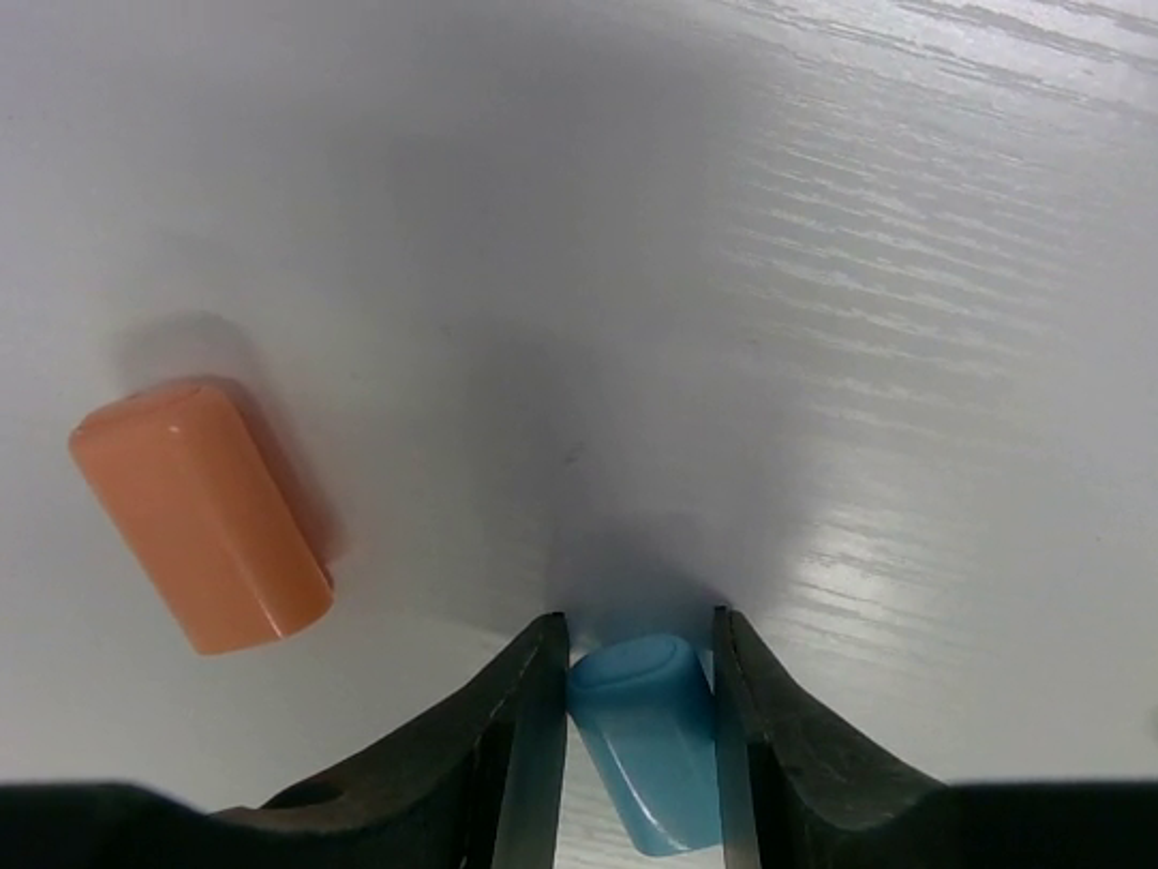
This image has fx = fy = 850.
The light blue highlighter — depth? Tell me briefly.
That's 0.140 m.
Not the length, the width: how wide is the orange cap? Tell me briefly.
I'd estimate 0.022 m.
For this image, determine the depth of the orange cap. Tell me briefly.
About 0.118 m from the camera.
What's the span of the orange cap along its longest direction? Tell me briefly.
Roughly 0.041 m.
